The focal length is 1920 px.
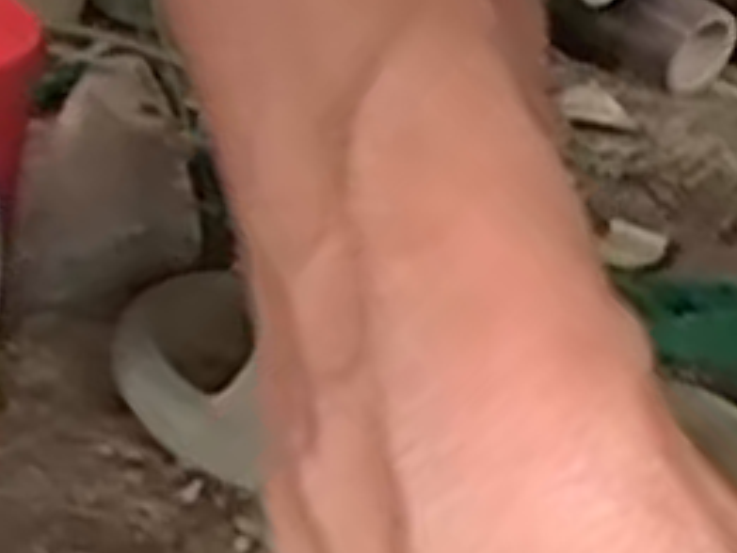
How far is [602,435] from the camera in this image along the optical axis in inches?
9.15

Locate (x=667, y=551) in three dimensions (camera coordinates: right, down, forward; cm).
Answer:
(3.5, 3.2, 23.2)

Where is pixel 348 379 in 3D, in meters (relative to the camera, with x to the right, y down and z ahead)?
(-0.003, 0.013, 0.247)

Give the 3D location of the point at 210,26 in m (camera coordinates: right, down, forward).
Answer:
(-0.024, -0.038, 0.290)

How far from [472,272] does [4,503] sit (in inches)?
16.82

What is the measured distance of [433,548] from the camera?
0.770ft

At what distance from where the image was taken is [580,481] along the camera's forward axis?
23.1cm

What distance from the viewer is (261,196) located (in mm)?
272

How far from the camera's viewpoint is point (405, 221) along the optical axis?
0.822 ft

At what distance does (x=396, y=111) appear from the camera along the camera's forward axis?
0.843 feet

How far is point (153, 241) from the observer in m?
0.76

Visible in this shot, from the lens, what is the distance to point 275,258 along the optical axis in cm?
26.6

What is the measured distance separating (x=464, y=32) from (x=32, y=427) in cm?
45.2

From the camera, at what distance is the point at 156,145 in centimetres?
77.7

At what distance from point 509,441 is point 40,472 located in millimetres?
449
